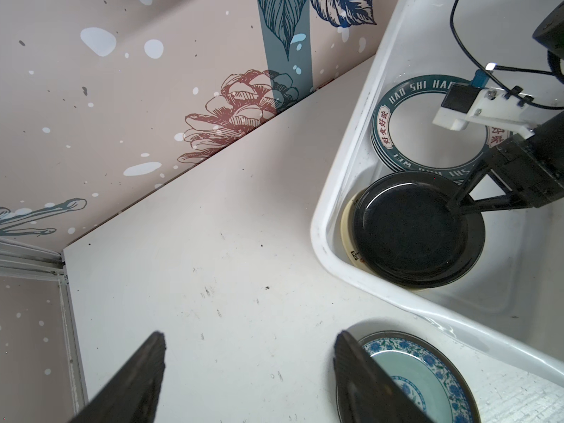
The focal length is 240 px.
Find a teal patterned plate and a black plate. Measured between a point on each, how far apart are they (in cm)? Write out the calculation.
Teal patterned plate: pixel (426, 376), depth ≈ 29.5 cm
Black plate: pixel (419, 244), depth ≈ 32.9 cm
Gap in the image plane ≈ 14.9 cm
Depth gap = 32.9 - 29.5 = 3.4 cm
Total distance = √(gap in the image plane² + depth gap²) = √(14.9² + 3.4²) = 15.3 cm
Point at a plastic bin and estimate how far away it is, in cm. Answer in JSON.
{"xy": [511, 310], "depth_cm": 30.0}
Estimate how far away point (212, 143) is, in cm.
47.5
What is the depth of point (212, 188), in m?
0.451
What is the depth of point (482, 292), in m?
0.312
